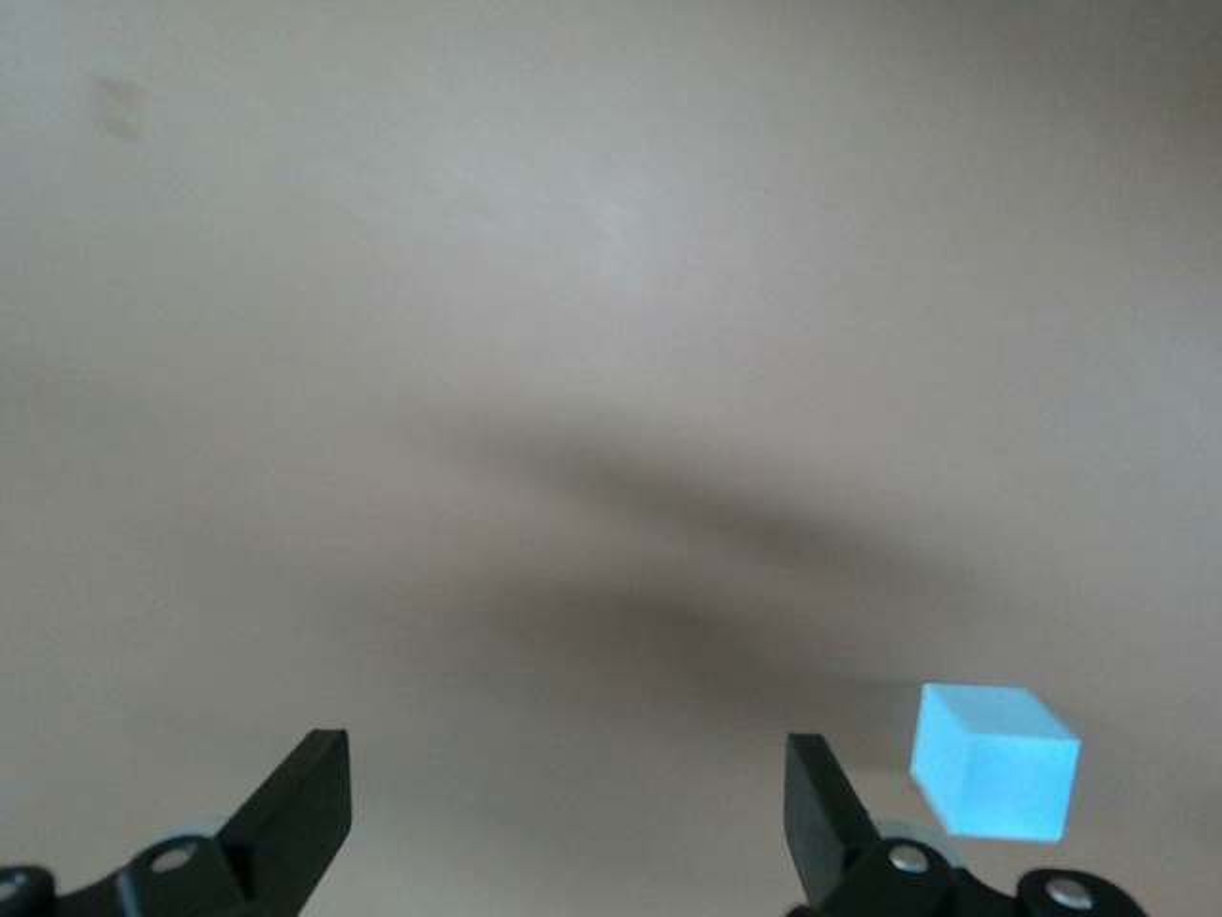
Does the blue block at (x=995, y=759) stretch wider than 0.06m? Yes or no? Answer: yes
